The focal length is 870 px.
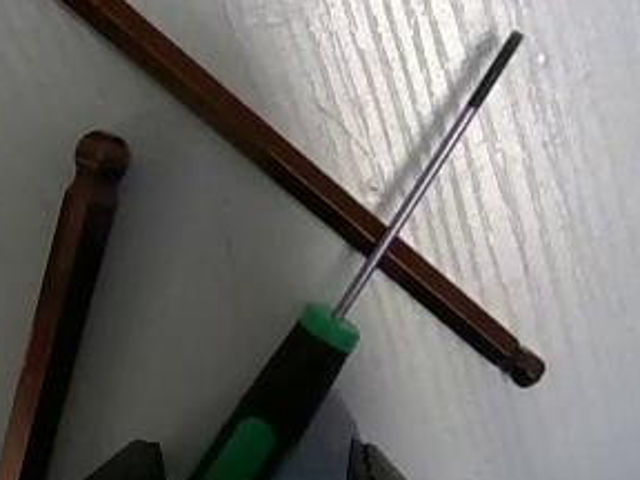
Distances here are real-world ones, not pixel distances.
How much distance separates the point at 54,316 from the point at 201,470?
0.035 metres

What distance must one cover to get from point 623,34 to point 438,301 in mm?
49

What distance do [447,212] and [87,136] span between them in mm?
57

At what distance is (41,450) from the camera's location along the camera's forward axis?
141 mm

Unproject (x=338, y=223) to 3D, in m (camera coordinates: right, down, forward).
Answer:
(0.003, -0.002, 0.138)

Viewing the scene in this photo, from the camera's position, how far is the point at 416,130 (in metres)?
0.140

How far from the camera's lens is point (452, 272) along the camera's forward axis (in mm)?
145

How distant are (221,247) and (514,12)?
0.188 ft

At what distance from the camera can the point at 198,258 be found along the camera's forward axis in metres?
0.140

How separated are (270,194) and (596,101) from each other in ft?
0.174

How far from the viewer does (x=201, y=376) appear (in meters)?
0.144

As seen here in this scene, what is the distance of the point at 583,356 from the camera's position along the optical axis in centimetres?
15.0

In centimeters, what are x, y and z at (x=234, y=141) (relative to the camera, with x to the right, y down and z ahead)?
(-1.3, -1.5, 13.5)

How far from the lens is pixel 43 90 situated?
0.133 m

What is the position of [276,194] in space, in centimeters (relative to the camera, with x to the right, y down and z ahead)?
(-0.7, -0.7, 14.0)

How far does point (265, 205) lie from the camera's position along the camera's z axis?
140 millimetres

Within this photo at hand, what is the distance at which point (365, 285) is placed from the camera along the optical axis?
144 mm

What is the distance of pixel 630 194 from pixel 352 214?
0.046 m
